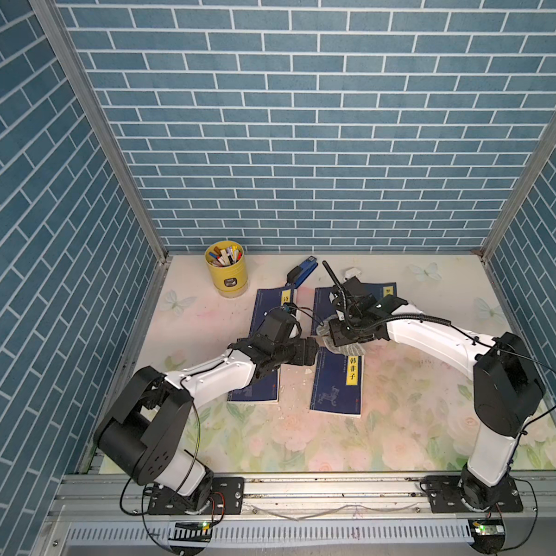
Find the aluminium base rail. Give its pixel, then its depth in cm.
(257, 497), 76.4 cm
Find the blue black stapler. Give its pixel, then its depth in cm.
(296, 276), 110.8 cm
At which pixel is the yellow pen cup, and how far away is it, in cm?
(228, 269), 100.4 cm
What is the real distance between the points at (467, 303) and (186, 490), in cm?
93.2
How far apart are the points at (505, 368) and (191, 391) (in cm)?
48.3
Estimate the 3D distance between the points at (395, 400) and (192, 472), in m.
0.519
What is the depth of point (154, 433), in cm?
44.1
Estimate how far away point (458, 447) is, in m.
0.823
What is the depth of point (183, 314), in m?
1.066
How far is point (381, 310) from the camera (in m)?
0.661
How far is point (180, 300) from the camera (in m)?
1.097
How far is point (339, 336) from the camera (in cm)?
80.8
